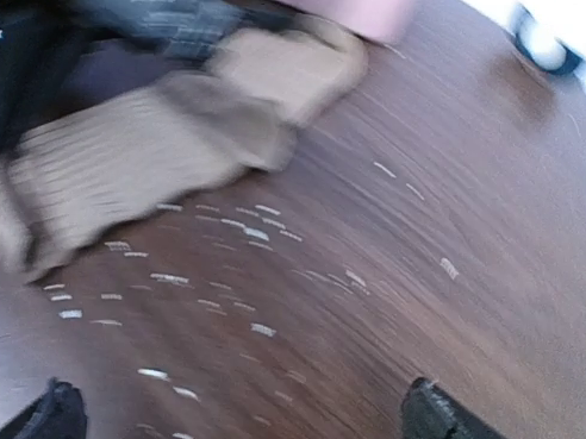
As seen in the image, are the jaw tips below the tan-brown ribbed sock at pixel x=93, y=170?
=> yes
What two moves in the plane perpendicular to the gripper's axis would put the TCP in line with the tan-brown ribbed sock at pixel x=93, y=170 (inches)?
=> 2.8 inches left / 0.8 inches up
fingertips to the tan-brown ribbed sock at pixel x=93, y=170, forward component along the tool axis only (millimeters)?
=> 114 millimeters
